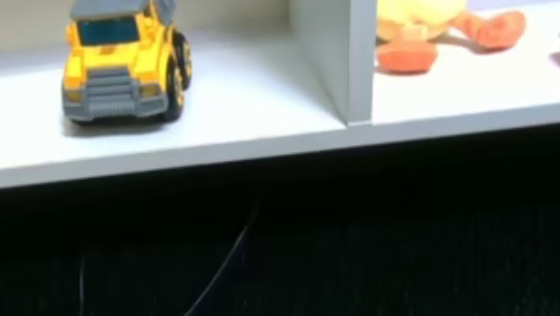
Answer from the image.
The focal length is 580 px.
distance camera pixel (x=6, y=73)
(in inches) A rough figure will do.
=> 16
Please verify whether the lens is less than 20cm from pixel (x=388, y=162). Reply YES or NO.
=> NO
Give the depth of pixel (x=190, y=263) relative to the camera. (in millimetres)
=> 358
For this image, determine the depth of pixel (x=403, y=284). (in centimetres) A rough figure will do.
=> 34
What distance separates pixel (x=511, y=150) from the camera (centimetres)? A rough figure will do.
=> 46
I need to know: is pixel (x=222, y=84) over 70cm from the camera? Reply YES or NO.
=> NO
